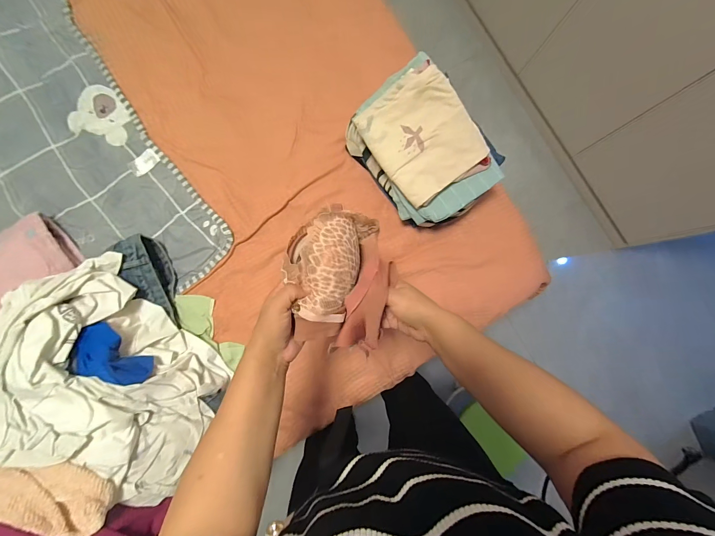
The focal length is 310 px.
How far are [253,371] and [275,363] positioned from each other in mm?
27

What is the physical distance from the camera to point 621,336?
4.595ft

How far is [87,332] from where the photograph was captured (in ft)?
1.85

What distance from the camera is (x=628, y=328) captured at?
4.547ft

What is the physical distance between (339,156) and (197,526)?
730mm

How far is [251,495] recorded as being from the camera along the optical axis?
32.4 cm

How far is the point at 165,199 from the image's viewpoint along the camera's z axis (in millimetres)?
751

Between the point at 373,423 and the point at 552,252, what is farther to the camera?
the point at 552,252

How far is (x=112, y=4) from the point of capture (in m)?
0.82

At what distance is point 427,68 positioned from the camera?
63.9 cm

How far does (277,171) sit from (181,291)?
375 millimetres

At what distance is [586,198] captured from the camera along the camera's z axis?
4.617 ft

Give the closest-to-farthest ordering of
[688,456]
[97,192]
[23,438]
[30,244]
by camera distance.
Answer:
[23,438]
[30,244]
[97,192]
[688,456]

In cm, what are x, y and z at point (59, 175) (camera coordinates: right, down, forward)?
(-72.4, -22.5, 75.5)

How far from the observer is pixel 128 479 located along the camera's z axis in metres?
0.56

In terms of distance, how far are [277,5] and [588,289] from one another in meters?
1.62

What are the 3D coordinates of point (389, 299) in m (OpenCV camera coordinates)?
(0.042, 0.042, 0.417)

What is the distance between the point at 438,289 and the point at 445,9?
180.2 cm

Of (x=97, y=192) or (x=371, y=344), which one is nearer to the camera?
(x=371, y=344)

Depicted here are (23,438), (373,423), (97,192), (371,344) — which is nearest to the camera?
(371,344)

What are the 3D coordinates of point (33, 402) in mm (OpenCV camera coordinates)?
(-529, 220, 508)

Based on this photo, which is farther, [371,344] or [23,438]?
[23,438]

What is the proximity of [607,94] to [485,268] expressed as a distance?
39.44 inches
